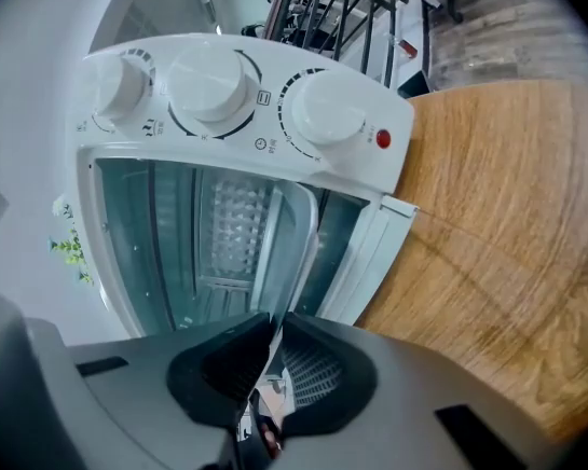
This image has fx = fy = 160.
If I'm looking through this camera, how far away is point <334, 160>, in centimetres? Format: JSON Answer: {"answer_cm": 9.2}
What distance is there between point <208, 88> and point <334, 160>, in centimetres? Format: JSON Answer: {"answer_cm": 7.7}
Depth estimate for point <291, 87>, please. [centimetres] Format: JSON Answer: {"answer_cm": 6.9}
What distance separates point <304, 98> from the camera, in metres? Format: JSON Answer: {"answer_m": 0.066}
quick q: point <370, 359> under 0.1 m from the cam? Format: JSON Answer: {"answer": true}
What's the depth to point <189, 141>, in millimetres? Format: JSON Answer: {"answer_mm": 69}
